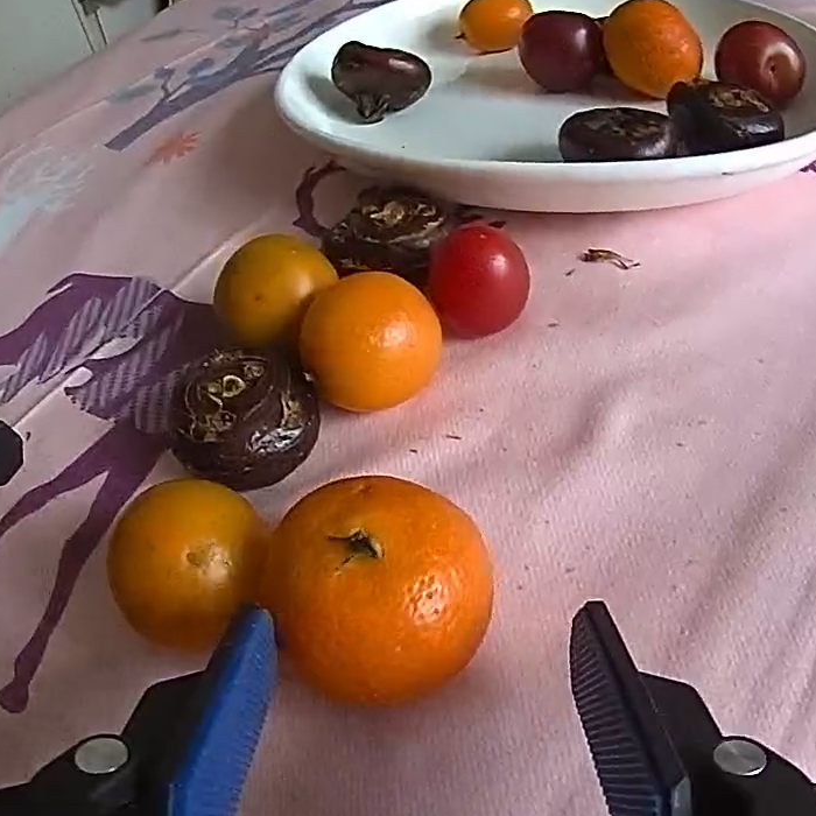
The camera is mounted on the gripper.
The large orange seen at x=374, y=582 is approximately 41 mm in width.
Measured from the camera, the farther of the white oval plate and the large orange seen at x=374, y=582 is the white oval plate.
